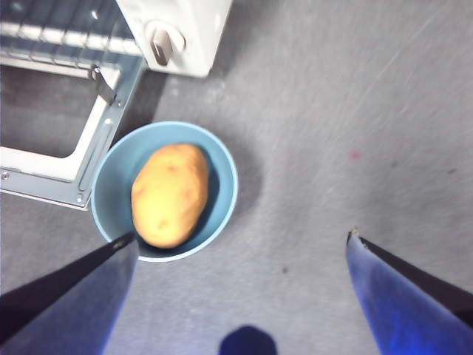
Operator: What is the depth value of the bowl at <222, 178>?
[1] 51.6 centimeters
[2] 30.6 centimeters
[3] 146.4 centimeters
[4] 86.9 centimeters
Robot: [2] 30.6 centimeters
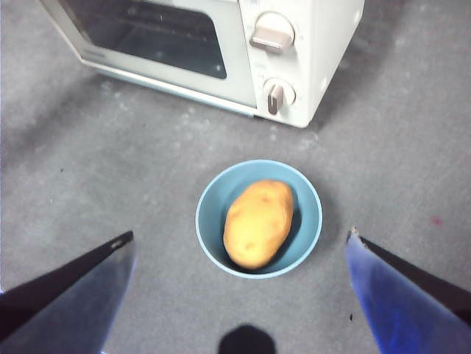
Operator: What is the depth value of the potato at <257, 223>?
[1] 60.8 centimeters
[2] 30.9 centimeters
[3] 15.7 centimeters
Robot: [2] 30.9 centimeters
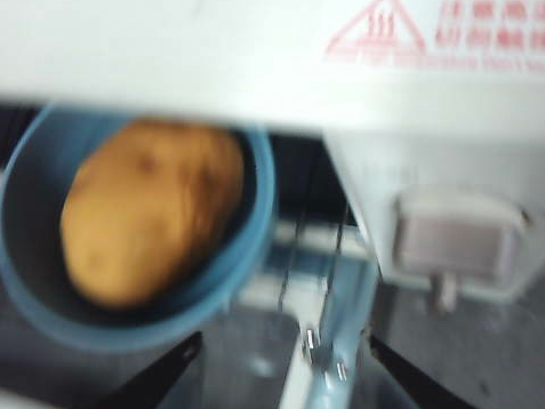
Operator: What is the depth value of the bowl at <152, 334>?
[1] 30.1 centimeters
[2] 19.4 centimeters
[3] 46.8 centimeters
[4] 12.5 centimeters
Robot: [2] 19.4 centimeters
